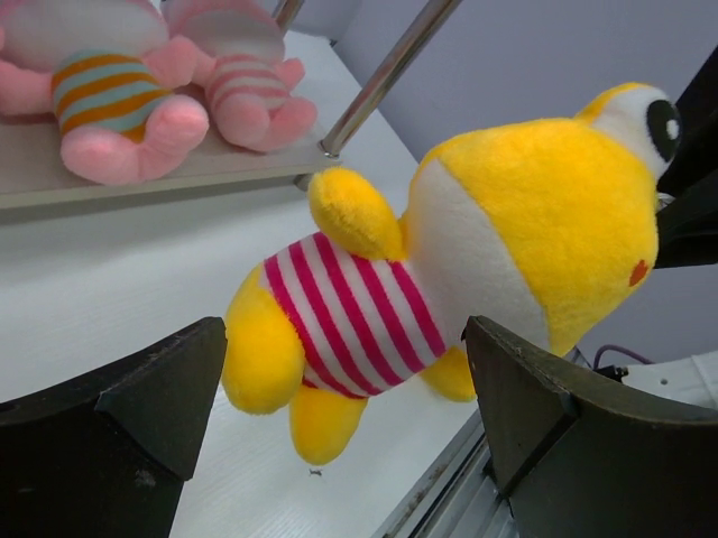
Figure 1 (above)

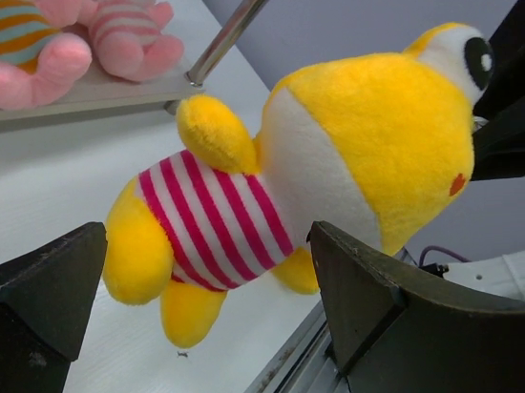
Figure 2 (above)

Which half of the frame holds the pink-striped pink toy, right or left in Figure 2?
left
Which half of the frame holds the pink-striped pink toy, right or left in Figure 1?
left
